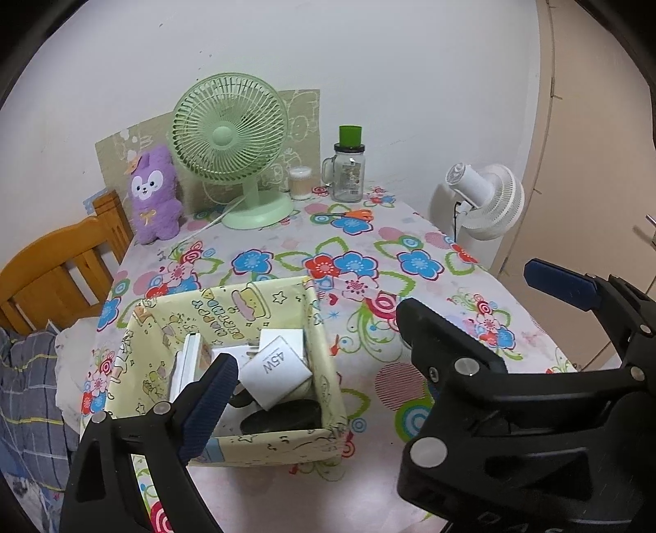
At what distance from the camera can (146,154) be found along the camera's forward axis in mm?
419

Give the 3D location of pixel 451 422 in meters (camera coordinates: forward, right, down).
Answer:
(0.049, 0.029, 0.033)

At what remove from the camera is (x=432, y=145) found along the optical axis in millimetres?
711

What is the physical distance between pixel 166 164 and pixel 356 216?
46.4 centimetres

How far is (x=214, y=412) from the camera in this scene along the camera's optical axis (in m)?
0.084

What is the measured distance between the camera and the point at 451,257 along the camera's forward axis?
435 mm

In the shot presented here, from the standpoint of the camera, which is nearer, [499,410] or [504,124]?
[499,410]

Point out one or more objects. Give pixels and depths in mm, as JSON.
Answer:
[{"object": "yellow patterned fabric box", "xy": [263, 304], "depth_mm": 247}]

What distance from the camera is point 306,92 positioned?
49.5 cm

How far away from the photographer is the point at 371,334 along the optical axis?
0.313m

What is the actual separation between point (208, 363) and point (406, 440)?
227 mm

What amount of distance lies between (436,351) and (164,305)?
0.834 ft

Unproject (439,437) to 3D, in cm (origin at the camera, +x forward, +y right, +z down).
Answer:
(4.6, 2.5, 3.4)

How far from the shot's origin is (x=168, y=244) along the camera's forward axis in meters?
0.482

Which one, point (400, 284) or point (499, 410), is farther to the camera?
point (400, 284)

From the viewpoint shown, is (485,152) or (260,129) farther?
(485,152)

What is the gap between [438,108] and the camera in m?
0.617

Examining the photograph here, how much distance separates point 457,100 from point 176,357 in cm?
102.2
